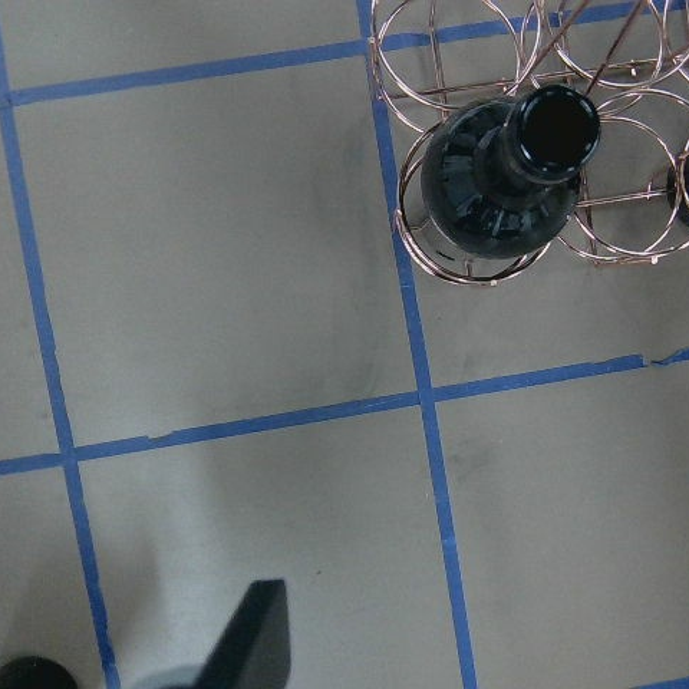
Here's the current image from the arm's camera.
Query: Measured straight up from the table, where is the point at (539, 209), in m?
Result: 0.173 m.
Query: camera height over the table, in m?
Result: 0.455 m.
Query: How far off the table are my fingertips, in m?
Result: 0.301 m.
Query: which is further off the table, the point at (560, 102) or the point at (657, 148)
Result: The point at (560, 102).
